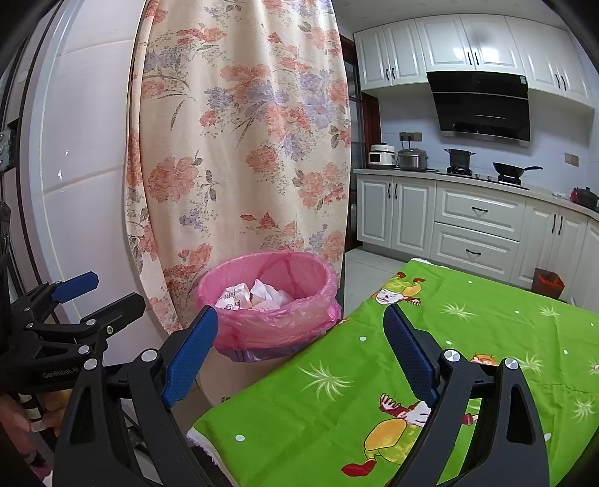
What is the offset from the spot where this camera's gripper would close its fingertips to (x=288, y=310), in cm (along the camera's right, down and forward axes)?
(-1.8, 4.6, 16.8)

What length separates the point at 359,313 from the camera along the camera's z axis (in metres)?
0.396

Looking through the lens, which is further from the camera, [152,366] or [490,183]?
[490,183]

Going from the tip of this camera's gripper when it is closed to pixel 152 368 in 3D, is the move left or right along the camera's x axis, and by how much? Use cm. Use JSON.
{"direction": "left", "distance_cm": 5.5}

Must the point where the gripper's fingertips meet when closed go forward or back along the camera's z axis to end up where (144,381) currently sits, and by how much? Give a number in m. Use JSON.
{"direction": "back", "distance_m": 0.075}

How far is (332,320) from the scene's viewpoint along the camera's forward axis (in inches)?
14.64

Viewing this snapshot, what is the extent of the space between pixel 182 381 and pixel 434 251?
1.936 metres

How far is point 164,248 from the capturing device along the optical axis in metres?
0.422

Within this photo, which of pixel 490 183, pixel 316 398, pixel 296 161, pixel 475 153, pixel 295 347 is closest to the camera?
pixel 316 398

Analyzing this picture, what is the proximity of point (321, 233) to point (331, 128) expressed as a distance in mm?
352

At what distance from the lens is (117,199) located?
32.8 centimetres

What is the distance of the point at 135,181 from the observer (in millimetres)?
339

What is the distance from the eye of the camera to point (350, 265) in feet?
6.585

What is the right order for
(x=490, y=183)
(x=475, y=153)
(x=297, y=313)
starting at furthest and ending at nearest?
(x=475, y=153)
(x=490, y=183)
(x=297, y=313)

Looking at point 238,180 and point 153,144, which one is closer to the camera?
point 153,144

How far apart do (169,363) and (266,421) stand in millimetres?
218

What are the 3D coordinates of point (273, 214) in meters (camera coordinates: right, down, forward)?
(-0.069, -0.083, 0.574)

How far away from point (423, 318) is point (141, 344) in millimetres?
586

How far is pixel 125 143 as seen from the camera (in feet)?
1.022

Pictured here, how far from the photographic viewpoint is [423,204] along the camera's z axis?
1.617m

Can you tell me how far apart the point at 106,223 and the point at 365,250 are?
218.6cm

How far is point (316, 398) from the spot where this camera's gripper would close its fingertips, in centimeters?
19.1

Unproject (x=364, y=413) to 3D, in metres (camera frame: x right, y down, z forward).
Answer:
(0.074, 0.195, 0.213)

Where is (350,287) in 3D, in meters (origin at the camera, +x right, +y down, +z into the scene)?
(0.359, 0.291, 1.651)

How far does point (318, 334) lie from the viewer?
1.141ft

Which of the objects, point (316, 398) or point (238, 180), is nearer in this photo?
point (316, 398)

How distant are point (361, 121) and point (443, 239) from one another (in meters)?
1.511
